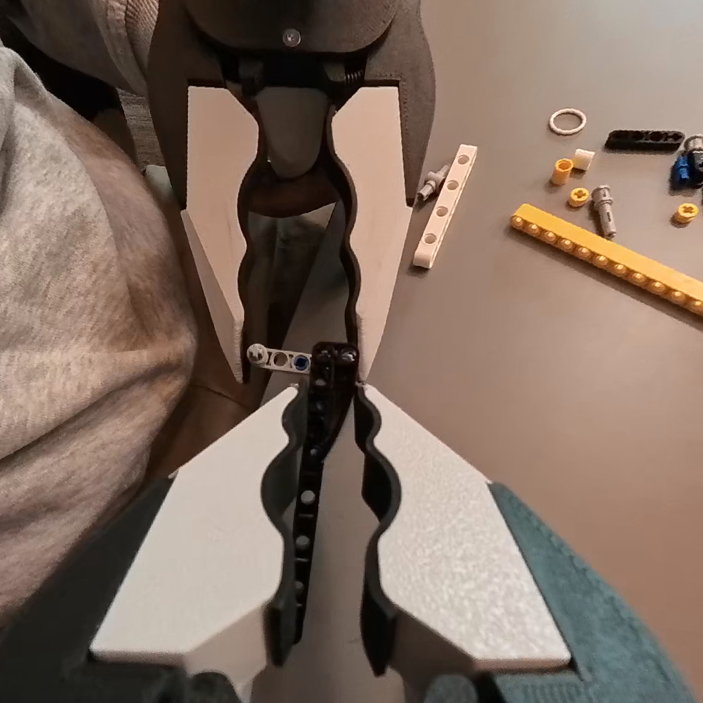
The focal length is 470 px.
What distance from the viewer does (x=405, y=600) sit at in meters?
0.07

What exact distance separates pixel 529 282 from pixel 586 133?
9.0 cm

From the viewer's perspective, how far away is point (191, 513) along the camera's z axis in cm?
8.1

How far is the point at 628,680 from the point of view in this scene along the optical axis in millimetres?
56

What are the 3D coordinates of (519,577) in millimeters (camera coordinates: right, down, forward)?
(26, 36, 71)

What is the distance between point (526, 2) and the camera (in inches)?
12.26

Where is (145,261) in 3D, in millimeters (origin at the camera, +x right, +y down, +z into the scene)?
(-99, -40, 232)

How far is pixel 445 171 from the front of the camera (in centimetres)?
25.1

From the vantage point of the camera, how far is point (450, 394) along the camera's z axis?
0.20 m

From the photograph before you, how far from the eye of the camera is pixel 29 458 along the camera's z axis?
16.7cm

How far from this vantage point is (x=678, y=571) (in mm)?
154

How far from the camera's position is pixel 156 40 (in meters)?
0.18

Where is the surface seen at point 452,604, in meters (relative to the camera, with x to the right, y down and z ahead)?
(0.015, 0.038, 0.065)
